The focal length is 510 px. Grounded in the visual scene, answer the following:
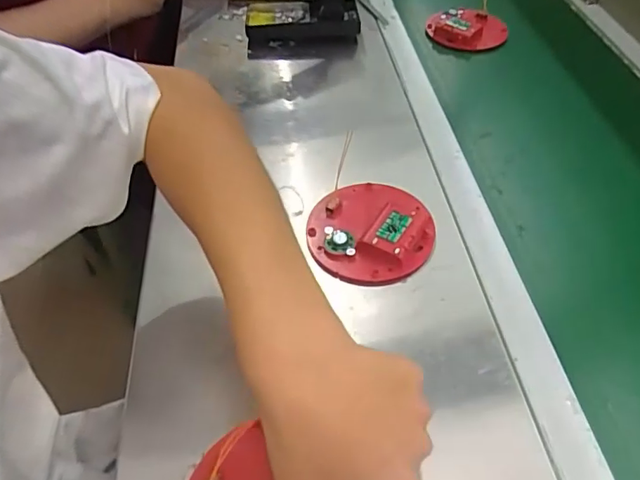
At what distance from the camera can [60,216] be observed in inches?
12.53

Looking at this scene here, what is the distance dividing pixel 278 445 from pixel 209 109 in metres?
0.214

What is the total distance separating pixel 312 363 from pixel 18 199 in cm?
18.7

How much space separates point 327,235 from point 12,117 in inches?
10.82

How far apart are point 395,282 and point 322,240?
0.266ft

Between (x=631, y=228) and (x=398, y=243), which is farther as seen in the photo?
(x=631, y=228)

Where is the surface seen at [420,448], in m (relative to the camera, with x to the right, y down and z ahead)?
(0.055, 0.112, 0.272)

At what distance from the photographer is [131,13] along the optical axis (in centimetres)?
81.0

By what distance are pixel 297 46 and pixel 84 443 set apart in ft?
1.834

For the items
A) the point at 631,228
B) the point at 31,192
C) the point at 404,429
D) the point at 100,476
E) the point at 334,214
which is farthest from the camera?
the point at 631,228

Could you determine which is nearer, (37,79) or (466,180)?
(37,79)

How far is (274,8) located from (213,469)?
673 mm

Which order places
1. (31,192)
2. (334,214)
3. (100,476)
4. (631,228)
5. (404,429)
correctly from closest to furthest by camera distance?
1. (404,429)
2. (31,192)
3. (100,476)
4. (334,214)
5. (631,228)

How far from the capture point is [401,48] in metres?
0.726

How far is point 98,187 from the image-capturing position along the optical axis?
1.046 feet

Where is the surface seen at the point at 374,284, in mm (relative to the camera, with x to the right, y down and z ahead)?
(52, 41, 462)

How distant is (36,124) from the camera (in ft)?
0.922

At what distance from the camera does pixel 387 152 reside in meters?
0.696

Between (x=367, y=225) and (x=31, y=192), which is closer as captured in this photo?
(x=31, y=192)

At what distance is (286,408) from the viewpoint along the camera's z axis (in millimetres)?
257

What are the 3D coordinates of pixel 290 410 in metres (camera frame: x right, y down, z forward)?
(-0.013, 0.085, 0.257)

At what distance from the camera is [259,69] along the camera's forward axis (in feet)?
2.425

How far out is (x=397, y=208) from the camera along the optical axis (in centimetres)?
49.3
